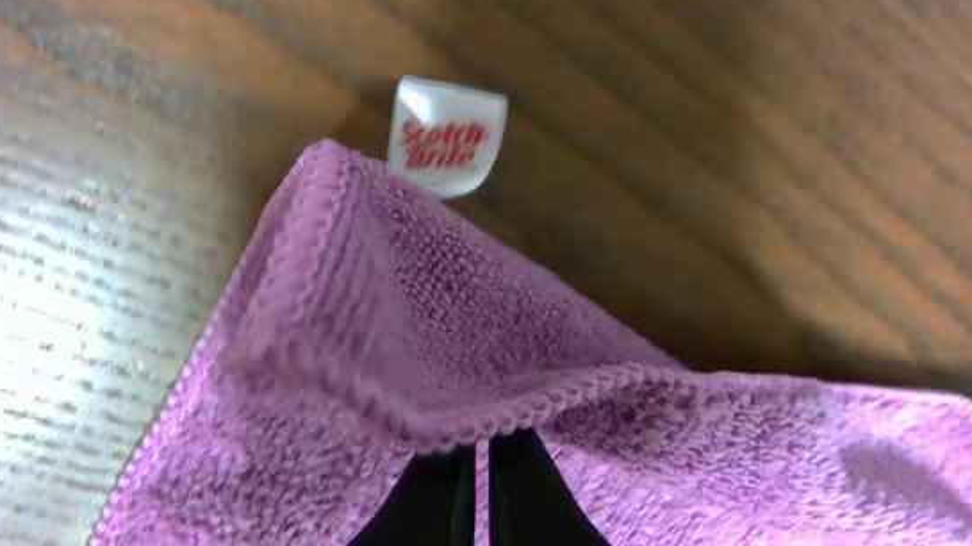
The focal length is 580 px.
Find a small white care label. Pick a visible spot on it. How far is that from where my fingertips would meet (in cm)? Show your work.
Where the fingertips would meet: at (473, 430), depth ≈ 9.5 cm
Small white care label: at (448, 116), depth ≈ 10.6 cm
Forward = object depth − fingertip depth = 10.6 − 9.5 = 1.1 cm
Right of the fingertips ≈ -0.5 cm
Down from the fingertips ≈ -5.4 cm
Straight-line distance = √(forward² + right² + down²) = √(1.1² + (-0.5)² + (-5.4)²) = 5.5 cm
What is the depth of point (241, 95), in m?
0.10
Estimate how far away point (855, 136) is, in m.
0.14
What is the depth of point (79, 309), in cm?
9.4
